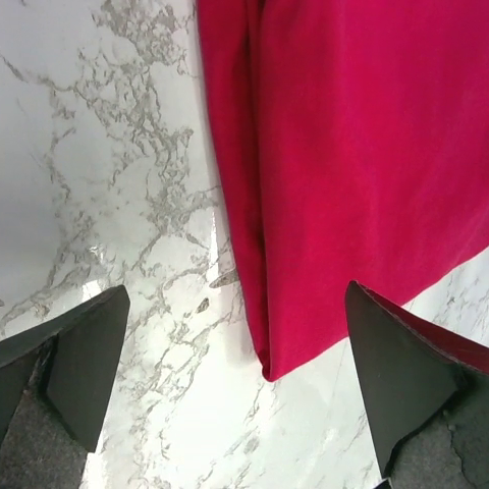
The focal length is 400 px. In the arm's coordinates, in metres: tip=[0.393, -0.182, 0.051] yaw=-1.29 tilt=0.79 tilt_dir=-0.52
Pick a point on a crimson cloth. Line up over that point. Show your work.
Crimson cloth: at (372, 170)
Going straight down, the gripper lands at: (181, 261)
Error right in the picture: about 0.087 m
Error up in the picture: about 0.036 m
Picture right, in the arm's axes = (cos(yaw), sin(yaw)) = (cos(-1.29), sin(-1.29)) = (0.277, -0.961)
Picture up, in the arm's axes = (-sin(yaw), cos(yaw)) = (0.961, 0.277)
Move = error right * picture right + error up * picture up = 0.087 * (0.277, -0.961) + 0.036 * (0.961, 0.277) = (0.059, -0.074) m
Goal = tip + move = (0.393, -0.182) + (0.059, -0.074) = (0.452, -0.256) m
Distance to move = sqrt(0.059^2 + (-0.074)^2) = 0.095 m
Lined up already (within 0.02 m)? 0.095 >= 0.02, so no
